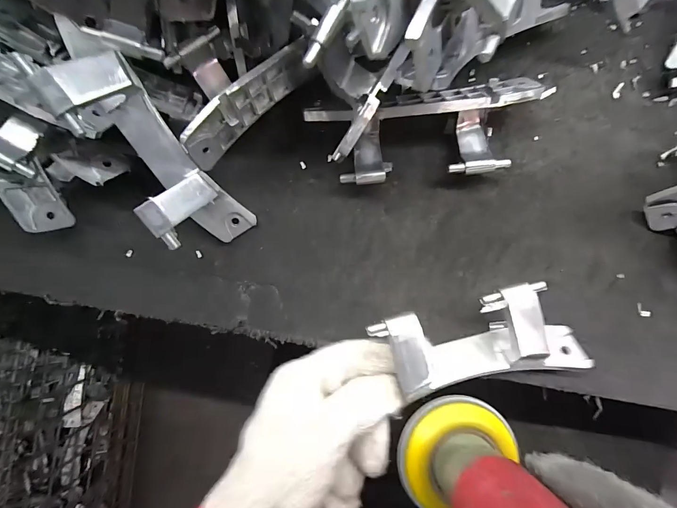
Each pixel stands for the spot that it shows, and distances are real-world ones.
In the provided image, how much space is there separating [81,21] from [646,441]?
62.9cm

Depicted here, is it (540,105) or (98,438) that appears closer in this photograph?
(540,105)

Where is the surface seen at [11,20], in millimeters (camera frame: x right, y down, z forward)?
(-193, -138, 192)

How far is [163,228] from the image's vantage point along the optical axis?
0.185 m

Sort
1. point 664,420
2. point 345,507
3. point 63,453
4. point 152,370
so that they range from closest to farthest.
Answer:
1. point 345,507
2. point 664,420
3. point 63,453
4. point 152,370

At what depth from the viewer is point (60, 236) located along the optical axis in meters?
0.235

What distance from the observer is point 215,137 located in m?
0.207

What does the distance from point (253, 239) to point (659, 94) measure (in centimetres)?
30.2

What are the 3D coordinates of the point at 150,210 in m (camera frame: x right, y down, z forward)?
(-0.104, -0.024, 0.181)

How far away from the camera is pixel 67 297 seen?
24.4 centimetres

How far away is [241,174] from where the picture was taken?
0.808ft

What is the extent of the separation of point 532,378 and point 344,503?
0.149 m

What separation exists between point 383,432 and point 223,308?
135 millimetres

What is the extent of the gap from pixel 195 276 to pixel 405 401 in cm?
16.7

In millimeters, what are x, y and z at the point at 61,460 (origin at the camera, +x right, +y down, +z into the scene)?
(-519, 387, 616)

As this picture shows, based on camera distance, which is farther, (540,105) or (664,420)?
(664,420)

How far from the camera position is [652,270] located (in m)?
0.238

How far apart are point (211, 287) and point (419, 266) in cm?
15.1

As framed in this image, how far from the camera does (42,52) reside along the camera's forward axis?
7.36 inches

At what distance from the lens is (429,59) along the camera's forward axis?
150mm

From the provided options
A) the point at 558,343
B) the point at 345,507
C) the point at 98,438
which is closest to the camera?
the point at 345,507

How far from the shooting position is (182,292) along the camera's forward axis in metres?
0.245

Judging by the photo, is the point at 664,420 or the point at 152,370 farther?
the point at 152,370
